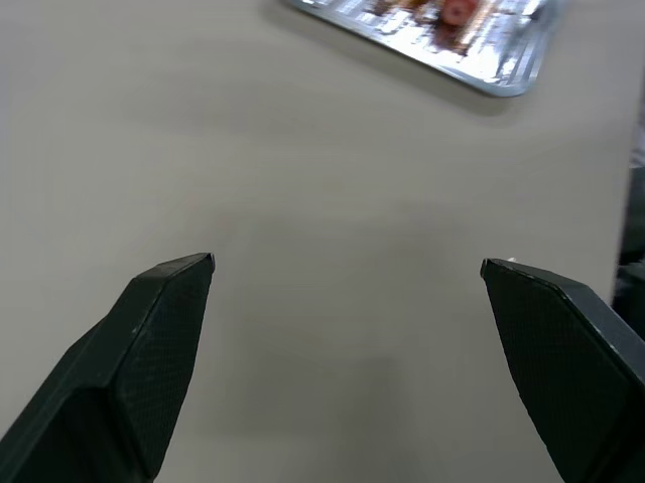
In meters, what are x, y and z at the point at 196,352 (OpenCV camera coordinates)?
(-0.029, 0.025, 0.091)

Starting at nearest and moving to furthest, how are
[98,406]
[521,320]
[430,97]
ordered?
[98,406] → [521,320] → [430,97]

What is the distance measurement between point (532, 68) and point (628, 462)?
189mm

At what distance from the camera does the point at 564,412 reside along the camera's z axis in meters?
0.07

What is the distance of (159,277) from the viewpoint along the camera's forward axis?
7.4 cm

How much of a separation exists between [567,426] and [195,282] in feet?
0.25

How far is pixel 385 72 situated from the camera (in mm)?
188

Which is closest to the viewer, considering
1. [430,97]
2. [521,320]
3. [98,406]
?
[98,406]

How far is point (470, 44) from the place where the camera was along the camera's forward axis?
0.20 metres

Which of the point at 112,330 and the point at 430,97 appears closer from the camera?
the point at 112,330

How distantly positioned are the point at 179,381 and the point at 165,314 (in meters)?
0.02

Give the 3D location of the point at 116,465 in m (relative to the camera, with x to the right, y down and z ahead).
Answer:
(-0.032, 0.035, 0.062)

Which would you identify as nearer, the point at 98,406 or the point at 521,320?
the point at 98,406

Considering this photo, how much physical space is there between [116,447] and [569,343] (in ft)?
0.25

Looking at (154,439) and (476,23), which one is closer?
(154,439)

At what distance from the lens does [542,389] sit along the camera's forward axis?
72mm

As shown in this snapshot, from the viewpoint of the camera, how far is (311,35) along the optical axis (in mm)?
197

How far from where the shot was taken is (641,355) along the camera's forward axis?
0.198ft

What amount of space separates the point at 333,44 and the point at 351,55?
0.01 meters

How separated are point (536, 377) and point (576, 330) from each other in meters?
0.01

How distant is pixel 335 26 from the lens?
202mm

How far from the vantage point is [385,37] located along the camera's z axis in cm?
19.8

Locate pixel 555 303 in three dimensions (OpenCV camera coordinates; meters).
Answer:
(0.042, 0.011, 0.071)
